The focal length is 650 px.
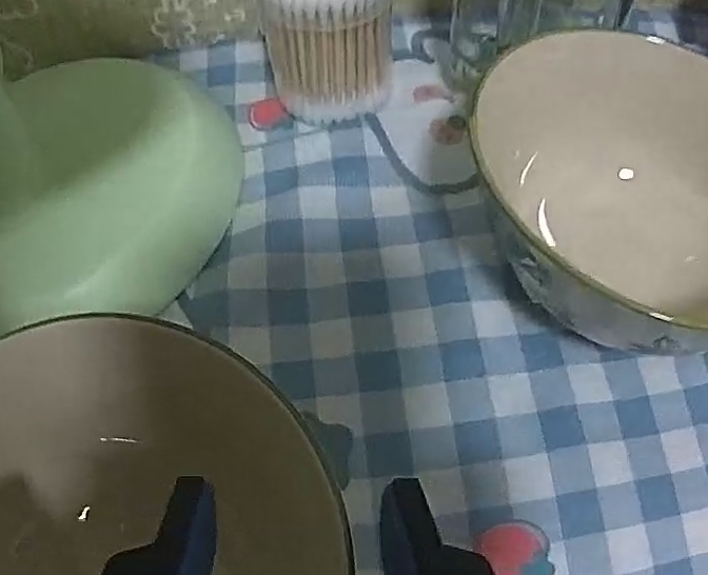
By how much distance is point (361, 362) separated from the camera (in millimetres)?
220

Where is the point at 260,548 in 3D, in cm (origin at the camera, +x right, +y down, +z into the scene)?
(-2.2, 6.2, 14.4)

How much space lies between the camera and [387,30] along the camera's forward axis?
0.26 meters

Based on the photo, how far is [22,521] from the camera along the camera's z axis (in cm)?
15.5

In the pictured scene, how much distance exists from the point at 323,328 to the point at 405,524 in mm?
130

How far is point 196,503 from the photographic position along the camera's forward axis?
0.341ft

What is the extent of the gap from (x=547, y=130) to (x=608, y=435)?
0.10m

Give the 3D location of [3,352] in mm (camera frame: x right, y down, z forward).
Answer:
(-90, 16, 149)

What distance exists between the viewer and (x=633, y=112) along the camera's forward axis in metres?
0.22

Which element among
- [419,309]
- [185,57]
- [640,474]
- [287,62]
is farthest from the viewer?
[185,57]

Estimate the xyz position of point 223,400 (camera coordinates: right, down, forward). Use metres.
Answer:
(-0.030, 0.026, 0.146)

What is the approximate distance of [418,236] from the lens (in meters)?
0.25

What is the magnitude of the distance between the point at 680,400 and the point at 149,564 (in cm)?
19.0

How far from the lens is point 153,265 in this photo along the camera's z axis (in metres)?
0.23

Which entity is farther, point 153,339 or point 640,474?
point 640,474

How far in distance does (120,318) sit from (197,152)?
12.3 cm

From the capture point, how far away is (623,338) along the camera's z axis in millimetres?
173

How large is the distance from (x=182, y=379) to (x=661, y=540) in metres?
0.16

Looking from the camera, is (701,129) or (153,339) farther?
(701,129)

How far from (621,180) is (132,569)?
0.679 ft

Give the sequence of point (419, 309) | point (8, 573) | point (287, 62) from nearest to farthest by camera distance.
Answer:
1. point (8, 573)
2. point (419, 309)
3. point (287, 62)

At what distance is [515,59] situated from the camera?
0.20 metres
